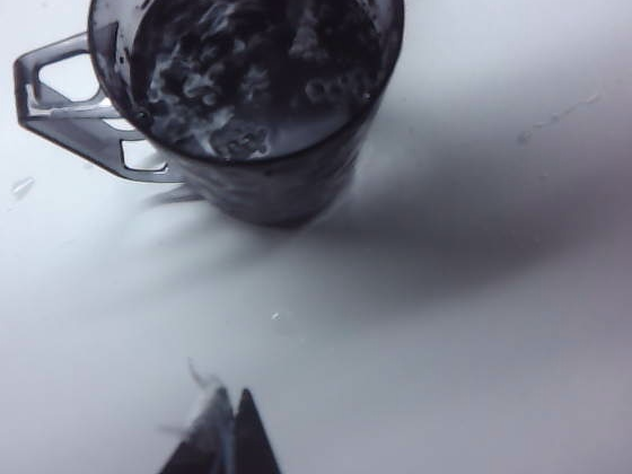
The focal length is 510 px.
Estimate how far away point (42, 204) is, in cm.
21.3
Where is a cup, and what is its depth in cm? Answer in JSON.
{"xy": [279, 191], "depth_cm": 14.2}
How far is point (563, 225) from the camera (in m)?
0.204
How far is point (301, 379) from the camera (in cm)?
19.7
